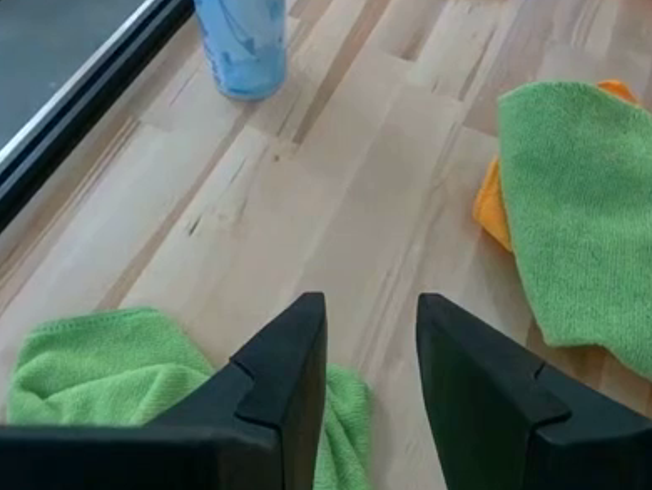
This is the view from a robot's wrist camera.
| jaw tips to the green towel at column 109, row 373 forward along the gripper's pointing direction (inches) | 5.7 |
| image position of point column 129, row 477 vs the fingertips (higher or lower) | lower |
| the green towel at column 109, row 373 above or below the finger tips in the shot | below |
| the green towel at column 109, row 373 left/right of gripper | left |
